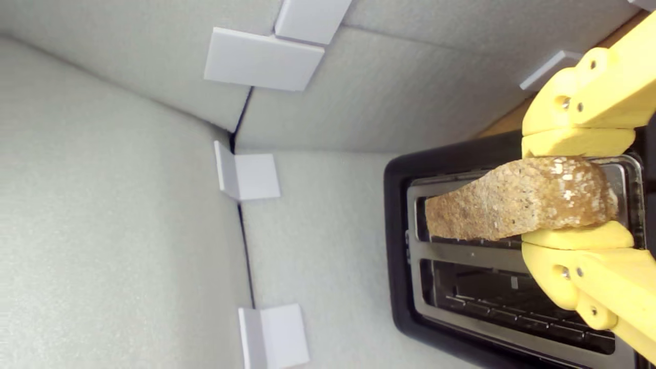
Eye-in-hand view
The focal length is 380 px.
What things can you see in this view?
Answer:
I can see a yellow gripper holding a piece of bread, a black and silver toaster, and white pieces along the joins of pale grey panels.
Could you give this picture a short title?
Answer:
Robot gripper making toast
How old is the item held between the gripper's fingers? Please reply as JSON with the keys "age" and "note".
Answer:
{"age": null, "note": "The photo can't show how old it is."}
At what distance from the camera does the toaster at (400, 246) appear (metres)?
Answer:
It's roughly 0.496 m from the lens.
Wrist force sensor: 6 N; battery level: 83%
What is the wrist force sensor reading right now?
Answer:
6 N
